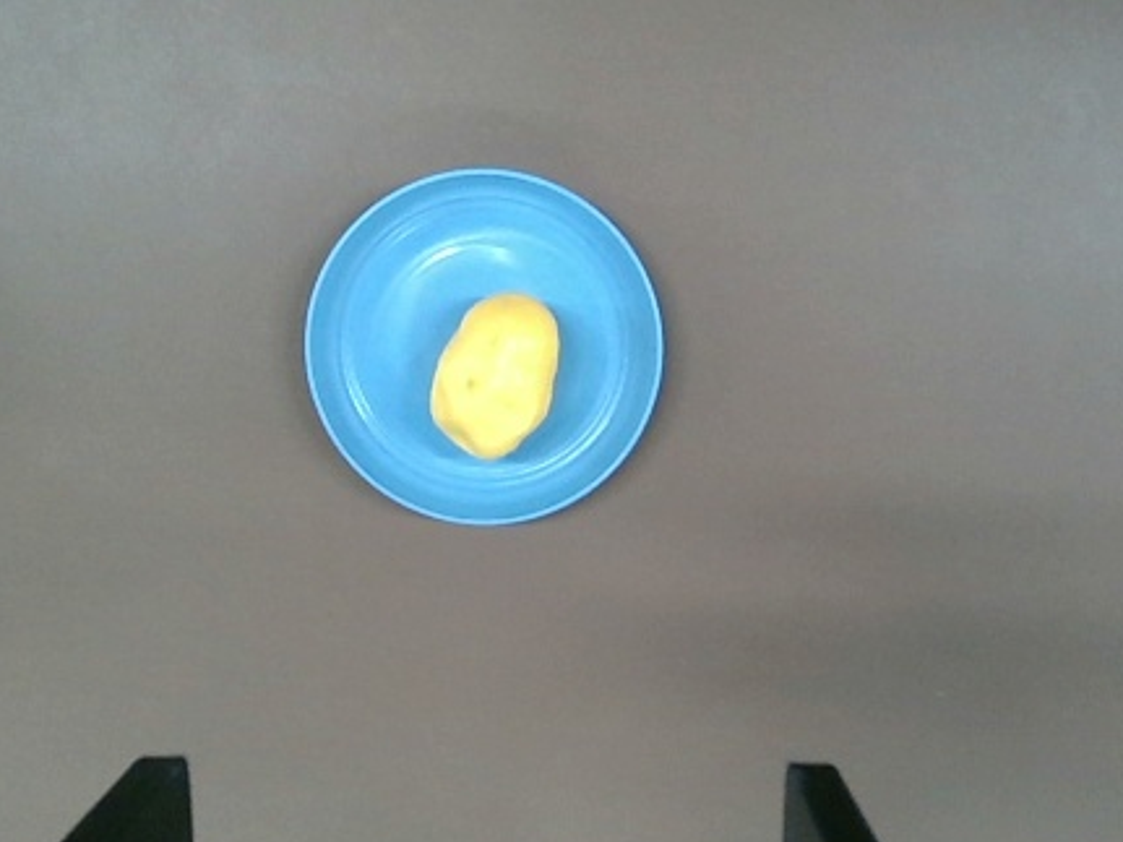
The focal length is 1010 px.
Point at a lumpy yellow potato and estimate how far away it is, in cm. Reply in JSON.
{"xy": [496, 374], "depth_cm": 53.6}
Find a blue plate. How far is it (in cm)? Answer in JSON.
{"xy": [457, 238], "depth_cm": 56.8}
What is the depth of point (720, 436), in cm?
60.0
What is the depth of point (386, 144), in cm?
56.6
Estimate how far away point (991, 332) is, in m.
0.594
